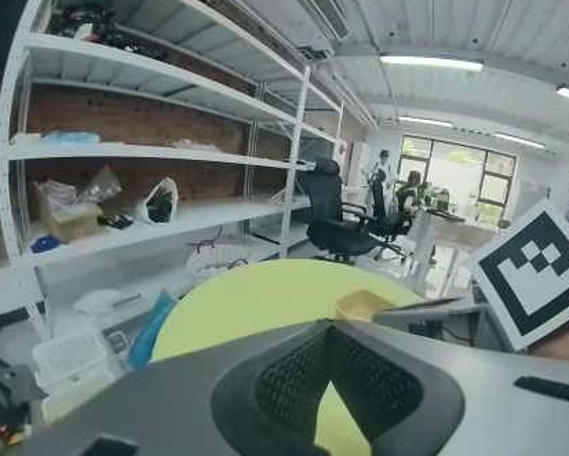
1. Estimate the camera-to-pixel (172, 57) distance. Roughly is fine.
About 1.3 meters
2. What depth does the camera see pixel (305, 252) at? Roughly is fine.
About 2.6 meters
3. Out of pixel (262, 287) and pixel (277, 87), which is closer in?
Pixel (262, 287)
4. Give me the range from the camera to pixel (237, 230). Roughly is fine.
About 2.5 meters
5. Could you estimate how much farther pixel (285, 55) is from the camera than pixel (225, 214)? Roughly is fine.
About 0.7 meters
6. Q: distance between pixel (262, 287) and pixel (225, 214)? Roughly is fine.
About 1.2 meters
